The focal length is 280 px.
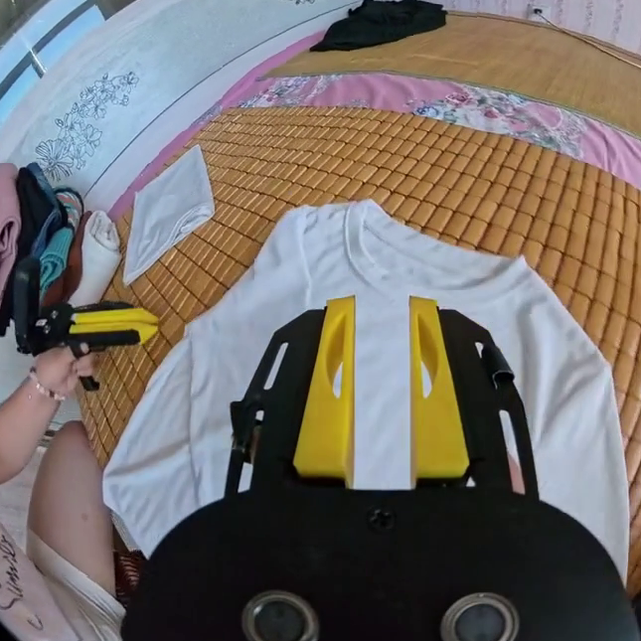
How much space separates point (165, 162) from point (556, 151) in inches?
37.32

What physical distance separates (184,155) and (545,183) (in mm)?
788

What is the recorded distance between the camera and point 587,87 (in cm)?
27.1

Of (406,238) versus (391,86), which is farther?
(391,86)

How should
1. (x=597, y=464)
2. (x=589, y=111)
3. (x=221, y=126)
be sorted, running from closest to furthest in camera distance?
(x=597, y=464)
(x=589, y=111)
(x=221, y=126)

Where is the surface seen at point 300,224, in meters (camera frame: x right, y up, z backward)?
(-0.029, 0.123, -0.351)

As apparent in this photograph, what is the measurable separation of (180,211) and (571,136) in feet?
2.33

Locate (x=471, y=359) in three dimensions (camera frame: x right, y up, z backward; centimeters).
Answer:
(4.6, -1.3, -7.7)

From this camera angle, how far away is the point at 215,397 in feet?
1.03

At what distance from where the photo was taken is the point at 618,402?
15.0 cm

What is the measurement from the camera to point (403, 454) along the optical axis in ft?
0.73

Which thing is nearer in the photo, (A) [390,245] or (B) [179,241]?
(A) [390,245]

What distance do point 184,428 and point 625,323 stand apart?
51.1 cm

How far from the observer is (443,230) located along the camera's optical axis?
0.939ft

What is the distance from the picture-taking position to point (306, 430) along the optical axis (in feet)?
0.23

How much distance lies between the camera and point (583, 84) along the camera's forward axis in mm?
278

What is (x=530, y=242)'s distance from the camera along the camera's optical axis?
237 millimetres

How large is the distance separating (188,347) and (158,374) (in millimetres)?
63

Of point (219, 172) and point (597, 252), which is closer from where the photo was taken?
point (597, 252)

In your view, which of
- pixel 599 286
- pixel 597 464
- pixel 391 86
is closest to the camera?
pixel 597 464

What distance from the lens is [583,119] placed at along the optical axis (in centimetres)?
25.5

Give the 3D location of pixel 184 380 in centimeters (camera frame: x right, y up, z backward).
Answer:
(-17.9, -7.7, -34.6)

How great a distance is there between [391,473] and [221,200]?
0.50 m
